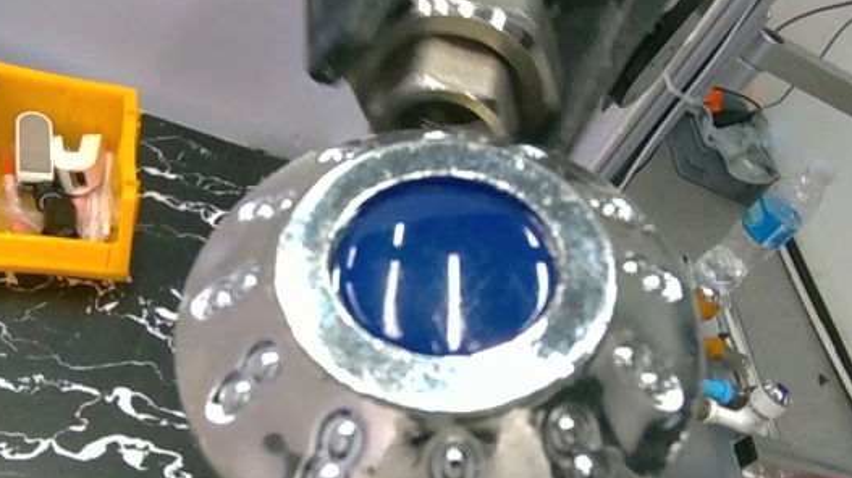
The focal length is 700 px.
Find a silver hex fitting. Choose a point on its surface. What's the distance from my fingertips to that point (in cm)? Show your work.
Where the fingertips would meet: at (433, 392), depth ≈ 14.9 cm
Silver hex fitting: at (459, 68), depth ≈ 12.1 cm
Forward = object depth - fingertip depth = 12.1 - 14.9 = -2.8 cm
Right of the fingertips ≈ 0.5 cm
Down from the fingertips ≈ -5.9 cm
Total distance = √(forward² + right² + down²) = √((-2.8)² + 0.5² + (-5.9)²) = 6.5 cm
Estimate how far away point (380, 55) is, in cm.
12.4
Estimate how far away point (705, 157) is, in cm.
289.1
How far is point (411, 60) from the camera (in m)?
0.122
